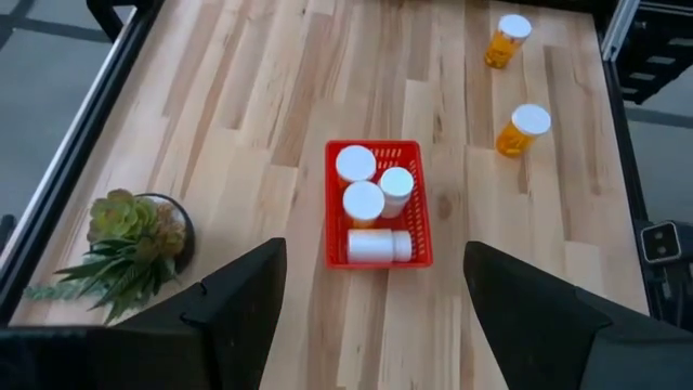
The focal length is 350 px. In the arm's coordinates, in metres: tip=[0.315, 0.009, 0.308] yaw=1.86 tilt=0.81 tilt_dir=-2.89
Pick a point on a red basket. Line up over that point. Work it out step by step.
Red basket: pixel (420, 205)
Spot straight below the gripper: (348, 342)
Offset right in the picture ≈ 0.079 m
Offset up in the picture ≈ 0.140 m
Picture right, in the arm's axes = (cos(yaw), sin(yaw)) = (cos(1.86), sin(1.86)) = (-0.285, 0.958)
Picture up, in the arm's axes = (-sin(yaw), cos(yaw)) = (-0.958, -0.285)
Move = offset right · picture right + offset up · picture up = 0.079 · (-0.285, 0.958) + 0.140 · (-0.958, -0.285) = (-0.157, 0.036) m
Target = tip + move = (0.315, 0.009) + (-0.157, 0.036) = (0.158, 0.045) m
Distance to move = √((-0.157)² + 0.036²) = 0.161 m
Lined up already (within 0.02 m)? 0.161 ≥ 0.02, so no
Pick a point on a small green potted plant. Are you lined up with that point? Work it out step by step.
Small green potted plant: pixel (135, 241)
Spot straight below the gripper: (348, 342)
Offset right in the picture ≈ -0.204 m
Offset up in the picture ≈ 0.081 m
Picture right, in the arm's axes = (cos(yaw), sin(yaw)) = (cos(1.86), sin(1.86)) = (-0.285, 0.958)
Picture up, in the arm's axes = (-sin(yaw), cos(yaw)) = (-0.958, -0.285)
Move = offset right · picture right + offset up · picture up = -0.204 · (-0.285, 0.958) + 0.081 · (-0.958, -0.285) = (-0.019, -0.219) m
Target = tip + move = (0.315, 0.009) + (-0.019, -0.219) = (0.296, -0.210) m
Distance to move = √((-0.019)² + (-0.219)²) = 0.220 m
Lined up (within 0.02 m)? 0.220 ≥ 0.02, so no
